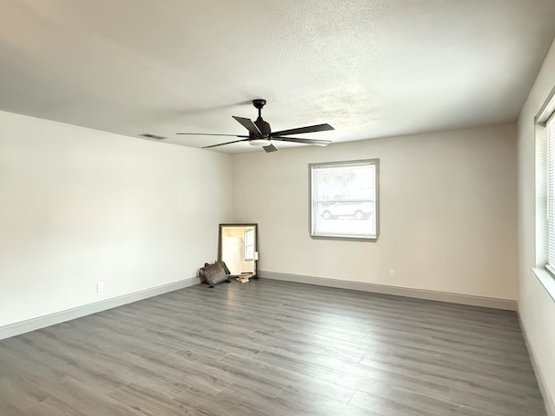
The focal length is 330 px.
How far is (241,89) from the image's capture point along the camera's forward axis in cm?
303

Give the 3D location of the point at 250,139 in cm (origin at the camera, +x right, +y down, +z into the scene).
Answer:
(-28, -71, 344)

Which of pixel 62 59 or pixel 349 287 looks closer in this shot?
pixel 62 59

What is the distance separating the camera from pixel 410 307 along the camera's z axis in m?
4.65

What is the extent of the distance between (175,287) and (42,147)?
296cm

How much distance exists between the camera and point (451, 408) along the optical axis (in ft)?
7.67

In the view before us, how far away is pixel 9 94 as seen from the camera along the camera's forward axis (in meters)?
3.16

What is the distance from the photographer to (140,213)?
528 cm

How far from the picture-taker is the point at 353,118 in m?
4.13

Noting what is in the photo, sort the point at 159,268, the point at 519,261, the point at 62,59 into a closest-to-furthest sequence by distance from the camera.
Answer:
1. the point at 62,59
2. the point at 519,261
3. the point at 159,268

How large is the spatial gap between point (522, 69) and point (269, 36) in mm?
2089

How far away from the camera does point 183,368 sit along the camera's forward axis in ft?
9.74

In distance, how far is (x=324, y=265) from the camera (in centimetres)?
599

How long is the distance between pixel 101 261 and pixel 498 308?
5.60 metres

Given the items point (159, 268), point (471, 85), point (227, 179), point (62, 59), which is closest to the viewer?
point (62, 59)

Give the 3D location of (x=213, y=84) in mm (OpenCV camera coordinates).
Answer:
(-565, -1092, 2921)

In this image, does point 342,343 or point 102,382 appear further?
point 342,343

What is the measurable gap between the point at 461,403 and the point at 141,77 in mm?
3542

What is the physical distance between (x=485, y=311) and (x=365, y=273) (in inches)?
69.4

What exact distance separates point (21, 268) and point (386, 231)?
5.02 meters

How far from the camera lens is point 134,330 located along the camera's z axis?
3.93m

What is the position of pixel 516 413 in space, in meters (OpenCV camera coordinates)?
(1.64, 1.41, 2.27)

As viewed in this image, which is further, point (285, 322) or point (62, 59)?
point (285, 322)
